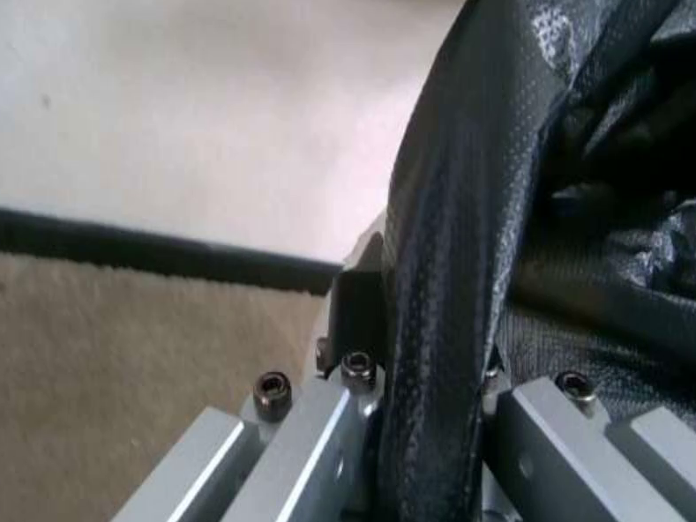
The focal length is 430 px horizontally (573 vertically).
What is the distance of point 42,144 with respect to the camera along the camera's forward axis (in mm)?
389

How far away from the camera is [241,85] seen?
15.60 inches

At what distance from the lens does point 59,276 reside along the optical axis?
18.58 inches

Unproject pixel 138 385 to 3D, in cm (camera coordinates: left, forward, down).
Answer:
(22.5, 46.6, 10.0)

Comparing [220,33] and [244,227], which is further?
[244,227]

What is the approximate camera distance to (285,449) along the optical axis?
3.11 inches

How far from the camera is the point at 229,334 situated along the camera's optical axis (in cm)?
54.9

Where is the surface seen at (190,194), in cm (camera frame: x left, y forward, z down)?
(17.0, 47.0, -5.4)

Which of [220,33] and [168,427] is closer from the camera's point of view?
[220,33]

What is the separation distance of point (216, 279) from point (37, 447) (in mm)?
231

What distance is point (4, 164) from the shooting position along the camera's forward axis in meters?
0.394

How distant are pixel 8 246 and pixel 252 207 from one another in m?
0.251

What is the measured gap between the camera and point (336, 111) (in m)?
0.441

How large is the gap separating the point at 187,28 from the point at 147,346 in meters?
0.272

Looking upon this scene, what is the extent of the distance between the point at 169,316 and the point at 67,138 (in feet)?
0.617

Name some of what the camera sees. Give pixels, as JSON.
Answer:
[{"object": "film", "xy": [451, 287]}]

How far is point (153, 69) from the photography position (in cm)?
36.6

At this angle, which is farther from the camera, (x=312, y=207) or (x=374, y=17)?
(x=312, y=207)
